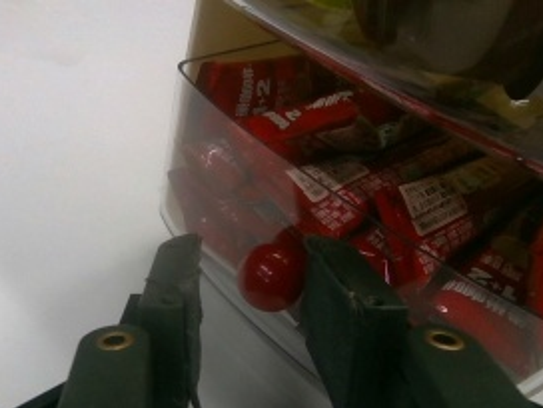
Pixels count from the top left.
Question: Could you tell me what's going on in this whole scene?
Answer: Two dark gripper fingers reach in from the bottom of the view, toward a round red knob on the front of a clear plastic container. Behind the clear front is a pile of shiny, mostly red wrapped packets, and another clear tier sits above it. A plain white surface fills the left side.

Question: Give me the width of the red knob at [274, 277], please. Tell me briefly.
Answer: Best guess: 1.3cm.

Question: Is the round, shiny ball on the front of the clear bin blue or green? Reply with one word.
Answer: Red

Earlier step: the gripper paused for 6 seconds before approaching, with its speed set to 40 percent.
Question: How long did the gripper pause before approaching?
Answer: 6 seconds

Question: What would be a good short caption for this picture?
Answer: Gripper reaching toward a snack drawer

